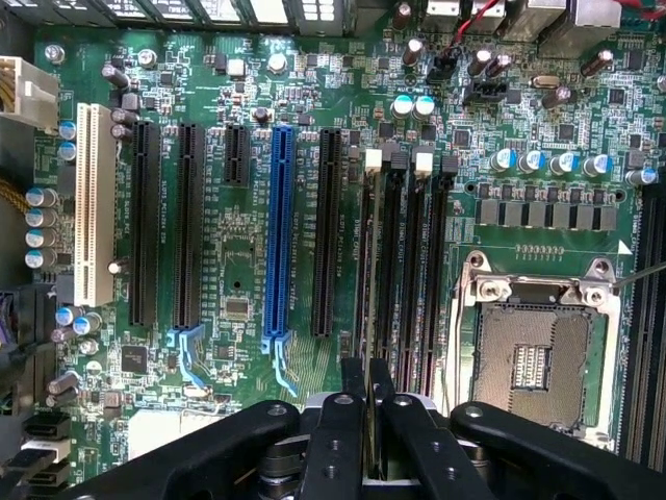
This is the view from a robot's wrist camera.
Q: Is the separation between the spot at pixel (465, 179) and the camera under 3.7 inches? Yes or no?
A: No
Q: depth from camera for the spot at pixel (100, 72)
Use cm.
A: Approximately 18.3 centimetres
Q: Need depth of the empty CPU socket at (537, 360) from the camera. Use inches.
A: Approximately 7.3 inches
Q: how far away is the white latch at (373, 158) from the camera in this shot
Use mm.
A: Approximately 164 millimetres
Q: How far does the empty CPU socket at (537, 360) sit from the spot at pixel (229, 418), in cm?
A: Approximately 14.6 centimetres
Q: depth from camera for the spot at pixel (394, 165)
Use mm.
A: Approximately 164 millimetres
